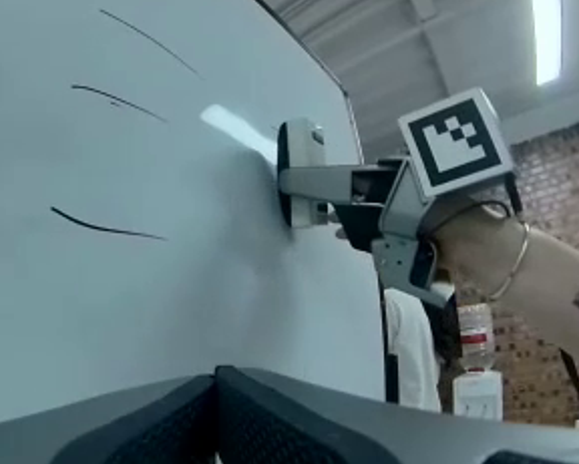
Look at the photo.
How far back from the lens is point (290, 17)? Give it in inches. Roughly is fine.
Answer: 58 inches
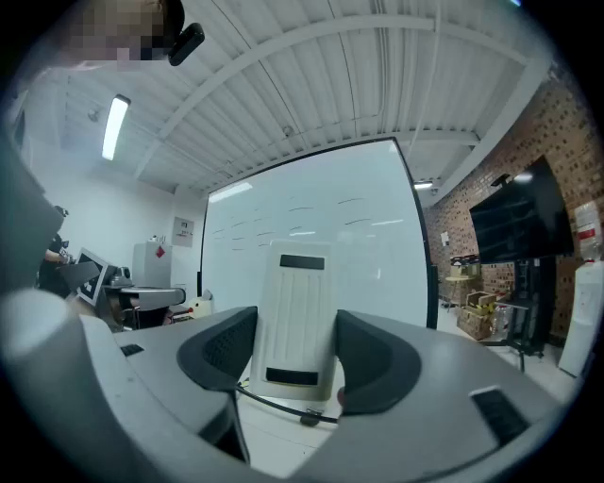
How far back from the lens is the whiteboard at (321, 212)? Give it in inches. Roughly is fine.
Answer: 23 inches
